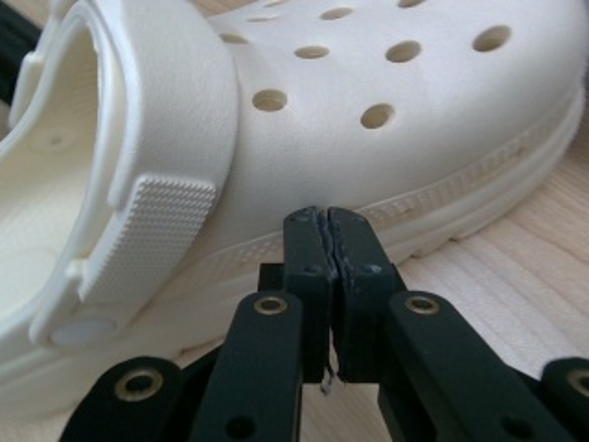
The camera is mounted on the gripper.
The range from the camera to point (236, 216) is 9.7 cm.
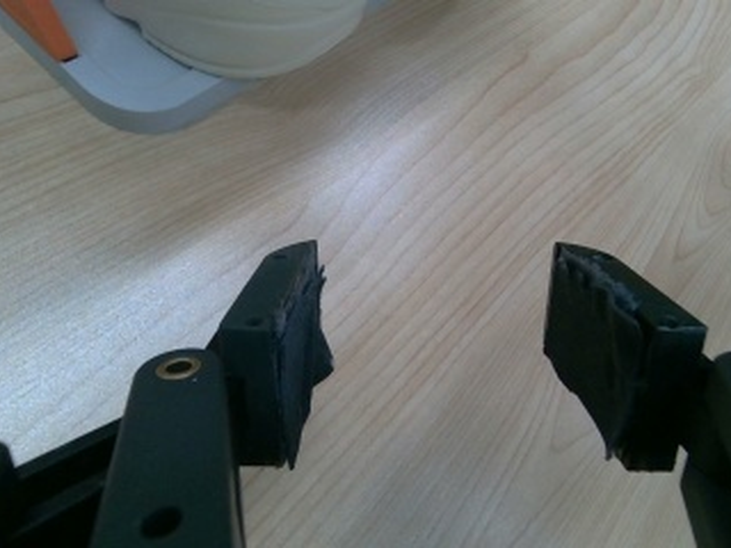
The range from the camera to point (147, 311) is 15.2 cm.
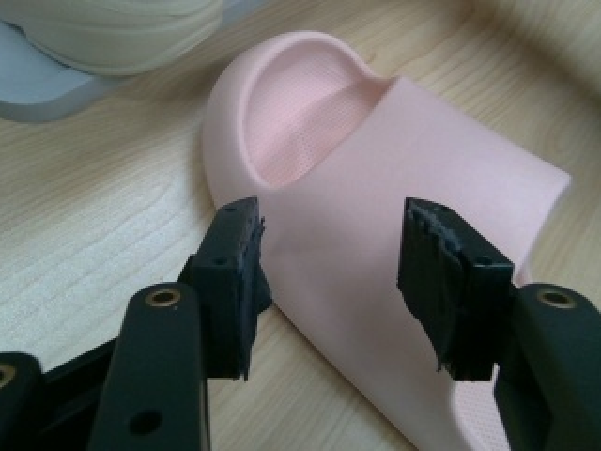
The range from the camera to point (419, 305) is 9.4 cm.
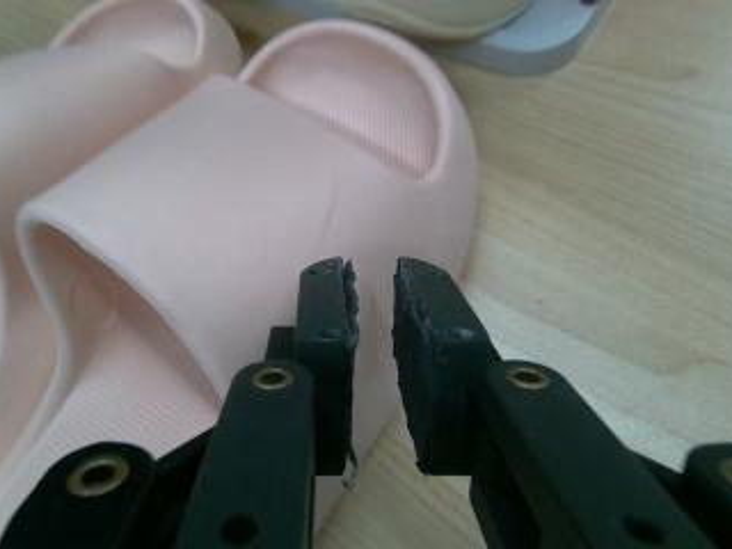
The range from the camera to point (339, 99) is 17.3 cm.
